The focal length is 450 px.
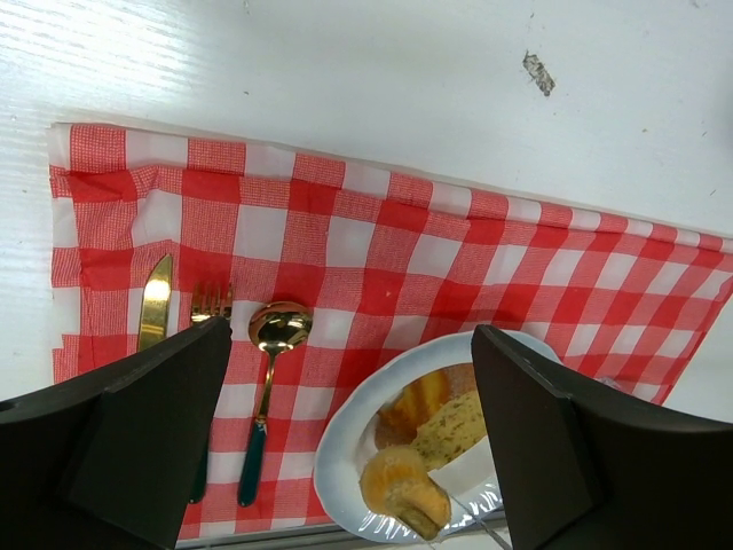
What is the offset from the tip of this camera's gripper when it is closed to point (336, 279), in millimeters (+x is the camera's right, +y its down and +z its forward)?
(-13, -17, 131)

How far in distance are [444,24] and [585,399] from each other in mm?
228

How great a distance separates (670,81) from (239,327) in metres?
0.33

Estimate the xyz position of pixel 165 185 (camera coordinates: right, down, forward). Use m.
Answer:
(-0.101, -0.047, 0.224)

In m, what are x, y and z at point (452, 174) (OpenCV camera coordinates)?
(0.055, -0.066, 0.285)

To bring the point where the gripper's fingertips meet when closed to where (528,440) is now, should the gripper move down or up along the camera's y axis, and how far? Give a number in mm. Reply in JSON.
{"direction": "down", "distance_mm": 21}

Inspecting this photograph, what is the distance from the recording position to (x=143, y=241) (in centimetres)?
23.7

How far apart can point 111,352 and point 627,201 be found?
0.37 metres

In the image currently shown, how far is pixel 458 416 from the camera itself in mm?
337

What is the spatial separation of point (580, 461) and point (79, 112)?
24.7 cm

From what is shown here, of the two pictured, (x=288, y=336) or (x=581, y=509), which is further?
(x=288, y=336)

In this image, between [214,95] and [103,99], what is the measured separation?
51 millimetres

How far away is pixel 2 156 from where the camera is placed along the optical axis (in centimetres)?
21.1

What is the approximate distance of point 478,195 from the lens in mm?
288

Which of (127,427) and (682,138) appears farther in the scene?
(682,138)

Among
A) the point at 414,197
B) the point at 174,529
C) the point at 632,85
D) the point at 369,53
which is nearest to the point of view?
the point at 174,529

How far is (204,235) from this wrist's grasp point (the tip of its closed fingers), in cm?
13.2

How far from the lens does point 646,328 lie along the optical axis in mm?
402

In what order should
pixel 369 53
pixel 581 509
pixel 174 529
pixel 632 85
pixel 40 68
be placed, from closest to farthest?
1. pixel 581 509
2. pixel 174 529
3. pixel 40 68
4. pixel 369 53
5. pixel 632 85

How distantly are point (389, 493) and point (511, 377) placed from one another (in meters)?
0.22

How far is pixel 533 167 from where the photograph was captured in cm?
30.1

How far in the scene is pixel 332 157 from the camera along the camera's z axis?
0.26 m

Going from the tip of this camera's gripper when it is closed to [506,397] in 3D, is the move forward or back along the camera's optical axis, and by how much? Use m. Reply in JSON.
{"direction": "back", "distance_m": 0.031}

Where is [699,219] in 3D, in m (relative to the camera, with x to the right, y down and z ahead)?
(0.277, -0.050, 0.371)

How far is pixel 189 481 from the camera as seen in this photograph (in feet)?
0.38

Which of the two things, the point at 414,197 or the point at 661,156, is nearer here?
the point at 414,197

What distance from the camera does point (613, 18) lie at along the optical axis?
27.2cm
